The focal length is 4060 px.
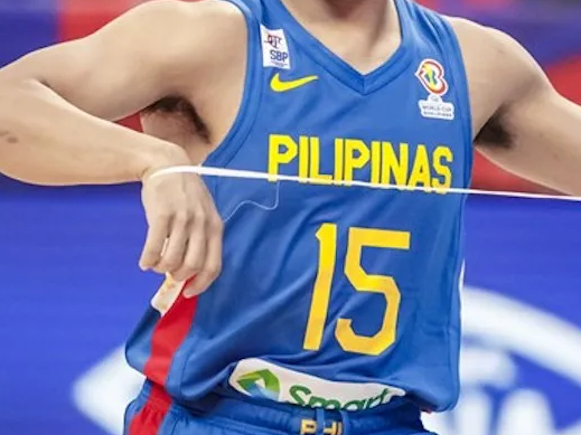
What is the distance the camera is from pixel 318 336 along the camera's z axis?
6.45 m

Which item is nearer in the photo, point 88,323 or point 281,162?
point 281,162

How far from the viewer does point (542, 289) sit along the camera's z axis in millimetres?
13527

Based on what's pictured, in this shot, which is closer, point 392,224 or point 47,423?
point 392,224

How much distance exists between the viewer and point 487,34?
23.5 ft

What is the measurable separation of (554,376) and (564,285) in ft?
1.04

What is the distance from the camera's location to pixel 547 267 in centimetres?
1355

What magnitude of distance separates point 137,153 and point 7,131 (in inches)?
10.1

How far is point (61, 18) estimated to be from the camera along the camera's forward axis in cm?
1412

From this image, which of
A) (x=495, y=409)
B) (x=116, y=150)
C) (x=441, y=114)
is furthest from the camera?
(x=495, y=409)

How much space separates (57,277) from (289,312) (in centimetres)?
709

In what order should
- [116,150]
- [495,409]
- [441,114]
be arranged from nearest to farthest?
[116,150]
[441,114]
[495,409]

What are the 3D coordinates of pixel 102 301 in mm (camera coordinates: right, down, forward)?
(-623, 278, 13467)

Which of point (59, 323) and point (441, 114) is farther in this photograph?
point (59, 323)

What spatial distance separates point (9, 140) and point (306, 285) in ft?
2.50

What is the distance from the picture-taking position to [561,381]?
1346cm

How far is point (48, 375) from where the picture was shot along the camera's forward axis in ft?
44.1

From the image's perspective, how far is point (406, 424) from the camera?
670 cm

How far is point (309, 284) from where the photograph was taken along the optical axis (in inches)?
254

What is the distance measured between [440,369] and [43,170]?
1087 millimetres

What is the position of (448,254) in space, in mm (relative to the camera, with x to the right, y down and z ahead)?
(264, 62, 6800)

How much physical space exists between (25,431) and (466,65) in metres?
6.58

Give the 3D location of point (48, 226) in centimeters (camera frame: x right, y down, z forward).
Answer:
(-80, 3, 1351)
